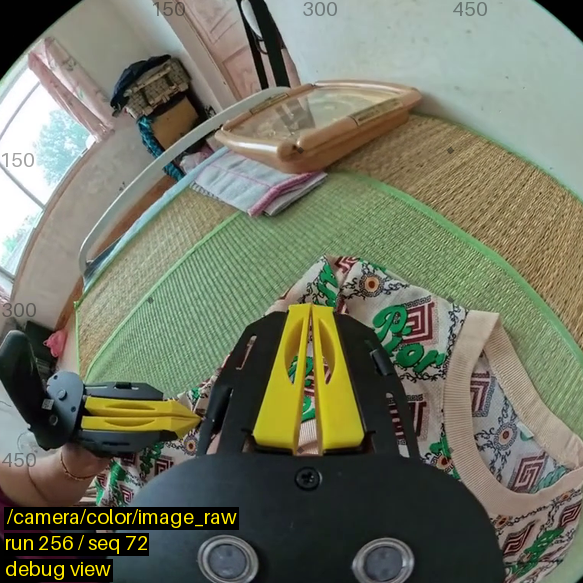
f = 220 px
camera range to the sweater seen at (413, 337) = 169 millimetres
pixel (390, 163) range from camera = 291 millimetres
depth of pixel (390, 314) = 186 millimetres
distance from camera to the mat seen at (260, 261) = 290 millimetres
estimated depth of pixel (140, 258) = 452 millimetres
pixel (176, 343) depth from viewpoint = 284 millimetres
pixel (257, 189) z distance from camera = 333 millimetres
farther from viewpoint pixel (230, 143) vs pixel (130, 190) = Pixel (130, 190)
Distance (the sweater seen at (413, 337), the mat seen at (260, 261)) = 209 millimetres
